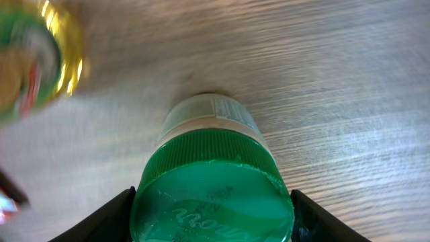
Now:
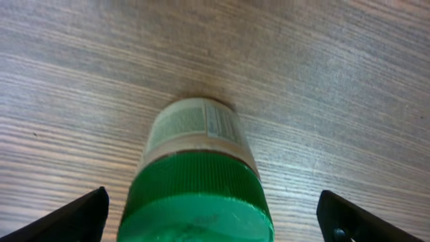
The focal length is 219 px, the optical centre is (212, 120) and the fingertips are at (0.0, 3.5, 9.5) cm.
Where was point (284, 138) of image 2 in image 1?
[311, 138]
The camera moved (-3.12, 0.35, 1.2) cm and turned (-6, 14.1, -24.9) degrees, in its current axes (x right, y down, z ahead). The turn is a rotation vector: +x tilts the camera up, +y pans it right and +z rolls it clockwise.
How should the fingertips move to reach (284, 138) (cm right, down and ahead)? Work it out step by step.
In image 1: (311, 138)
Lens distortion: small
With the camera's turn undone = (311, 138) rotated by (6, -14.1, 24.9) degrees = (242, 141)
Shift in x = 242 − 284 = -42 px
Pixels from centre = 242 − 212 = 30 px
Depth = (focal length × move right − pixels from centre × move ahead) / shift = (219 × (-3.12) − 30 × 1.2) / (-42) = (-683.28 − 36) / (-42) = -719.28 / (-42) = 17.1 cm
Right of the camera = (x − centre x) × depth / focal length = (284 − 212) × 17.1 / 219 = 5.6 cm
Down from the camera = (y − centre y) × depth / focal length = (138 − 120) × 17.1 / 219 = 1.4 cm
Offset = (right, down, depth) − fingertips = (5.6, 1.4, 17.1) − (0.0, 3.5, 9.5) = (5.6, -2.1, 7.6) cm
Between the fingers? no
